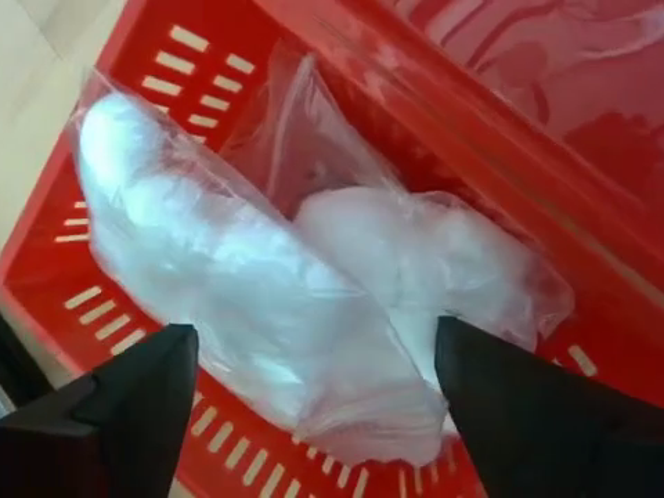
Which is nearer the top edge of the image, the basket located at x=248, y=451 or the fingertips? The fingertips are closer to the top edge than the basket located at x=248, y=451.
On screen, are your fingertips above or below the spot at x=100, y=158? The fingertips appear below the spot at x=100, y=158 in the photo.
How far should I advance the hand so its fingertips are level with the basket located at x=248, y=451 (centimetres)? About 2.4 centimetres along the axis.
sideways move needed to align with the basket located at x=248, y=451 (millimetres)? Best guess: 18 millimetres left.
